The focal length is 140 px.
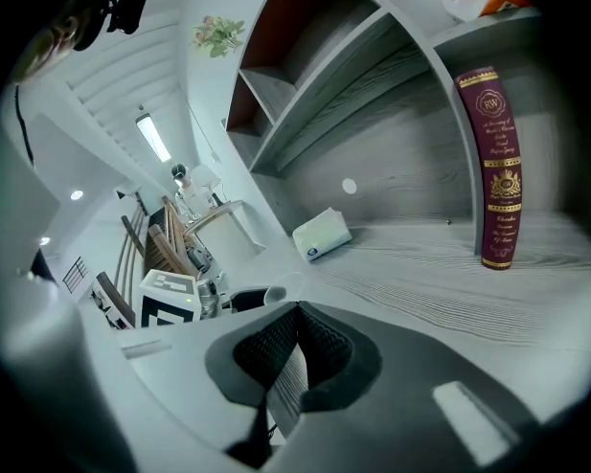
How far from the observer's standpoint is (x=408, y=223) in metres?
0.286

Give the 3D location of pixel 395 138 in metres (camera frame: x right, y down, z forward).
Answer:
(0.207, -0.206, 0.230)

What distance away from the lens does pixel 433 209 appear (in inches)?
9.70

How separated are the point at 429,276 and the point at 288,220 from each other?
56.4cm

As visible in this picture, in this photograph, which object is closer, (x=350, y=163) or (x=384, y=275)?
(x=384, y=275)

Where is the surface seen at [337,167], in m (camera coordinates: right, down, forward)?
(0.124, -0.206, 0.393)

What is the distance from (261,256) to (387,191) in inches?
21.16

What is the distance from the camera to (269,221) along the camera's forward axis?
121.5 centimetres

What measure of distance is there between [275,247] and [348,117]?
0.545 metres

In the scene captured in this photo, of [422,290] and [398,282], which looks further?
[398,282]

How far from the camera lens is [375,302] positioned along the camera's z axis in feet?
0.609

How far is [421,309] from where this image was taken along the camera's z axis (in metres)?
0.133

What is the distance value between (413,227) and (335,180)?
10.42 inches

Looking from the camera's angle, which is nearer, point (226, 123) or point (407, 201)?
point (407, 201)

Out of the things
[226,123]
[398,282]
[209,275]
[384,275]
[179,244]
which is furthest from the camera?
[209,275]

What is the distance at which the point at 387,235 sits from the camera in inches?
11.80

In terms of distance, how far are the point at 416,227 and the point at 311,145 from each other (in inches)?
14.64

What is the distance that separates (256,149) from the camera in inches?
22.39

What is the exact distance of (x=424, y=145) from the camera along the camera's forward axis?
0.629 ft

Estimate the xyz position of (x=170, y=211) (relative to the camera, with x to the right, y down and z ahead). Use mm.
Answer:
(-3577, -703, 3374)

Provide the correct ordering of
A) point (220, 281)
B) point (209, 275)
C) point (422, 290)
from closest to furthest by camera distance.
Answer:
point (422, 290), point (220, 281), point (209, 275)

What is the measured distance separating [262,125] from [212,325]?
680 mm

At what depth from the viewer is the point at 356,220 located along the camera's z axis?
45.1cm
